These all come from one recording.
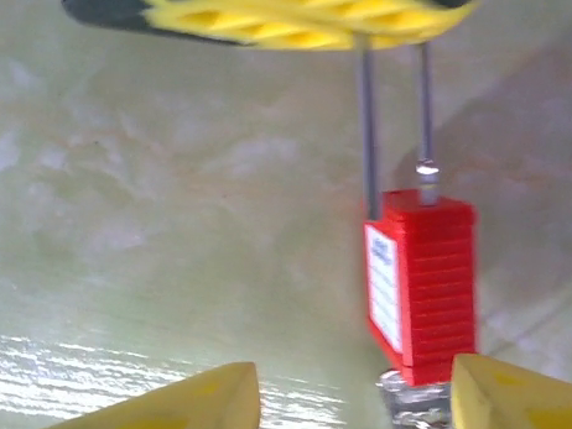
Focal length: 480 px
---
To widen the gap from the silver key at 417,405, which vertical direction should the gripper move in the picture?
Up.

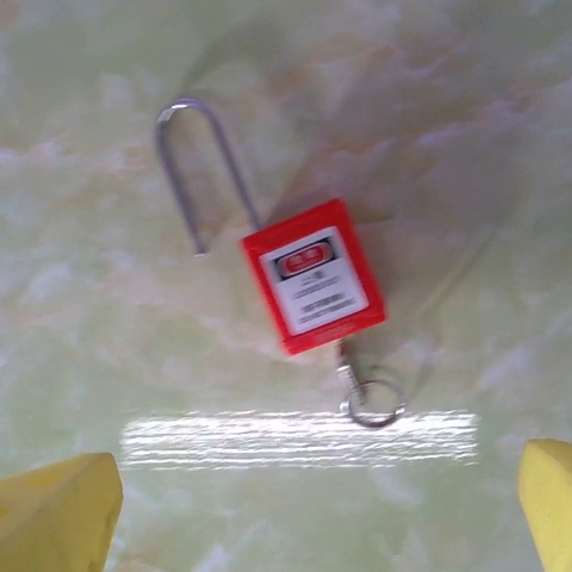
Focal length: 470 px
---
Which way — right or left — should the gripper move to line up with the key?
Right.

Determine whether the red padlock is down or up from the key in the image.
Up.

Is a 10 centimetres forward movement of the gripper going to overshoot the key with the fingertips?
Yes.

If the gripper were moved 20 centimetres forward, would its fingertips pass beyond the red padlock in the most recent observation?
Yes.

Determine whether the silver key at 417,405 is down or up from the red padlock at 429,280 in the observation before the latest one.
Down.

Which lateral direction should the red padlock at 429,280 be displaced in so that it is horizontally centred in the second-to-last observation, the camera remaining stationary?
Left.

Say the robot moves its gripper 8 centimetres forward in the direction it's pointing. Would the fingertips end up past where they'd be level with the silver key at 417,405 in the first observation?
Yes.

